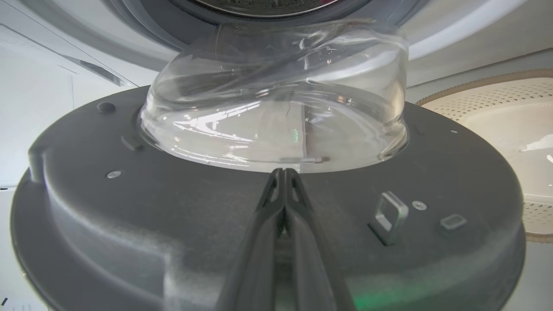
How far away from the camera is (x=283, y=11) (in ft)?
0.993

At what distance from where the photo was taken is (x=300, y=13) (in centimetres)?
30.6

